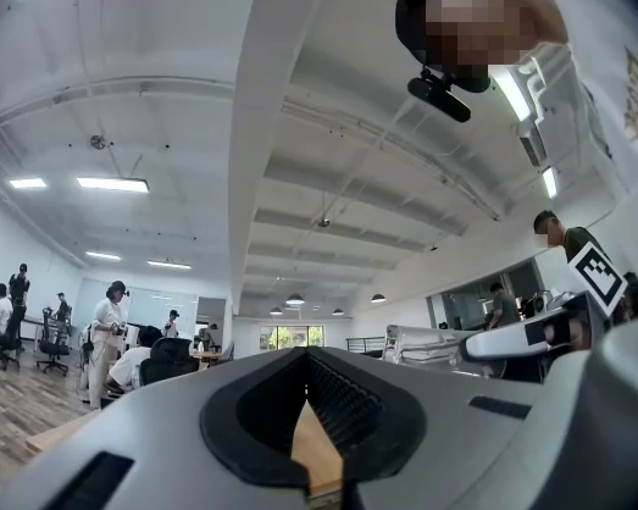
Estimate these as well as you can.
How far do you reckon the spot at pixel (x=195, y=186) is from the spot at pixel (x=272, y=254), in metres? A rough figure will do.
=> 2.8 m
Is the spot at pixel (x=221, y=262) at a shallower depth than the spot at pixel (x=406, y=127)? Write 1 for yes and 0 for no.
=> 0
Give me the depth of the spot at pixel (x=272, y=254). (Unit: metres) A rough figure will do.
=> 5.2 m
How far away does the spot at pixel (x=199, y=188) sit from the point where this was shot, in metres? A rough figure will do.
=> 2.9 m
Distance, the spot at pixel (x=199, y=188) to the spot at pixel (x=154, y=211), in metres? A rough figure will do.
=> 1.5 m
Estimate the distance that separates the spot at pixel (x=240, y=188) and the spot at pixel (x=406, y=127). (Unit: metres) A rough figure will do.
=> 2.2 m
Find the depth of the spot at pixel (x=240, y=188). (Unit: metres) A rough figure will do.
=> 1.2 m
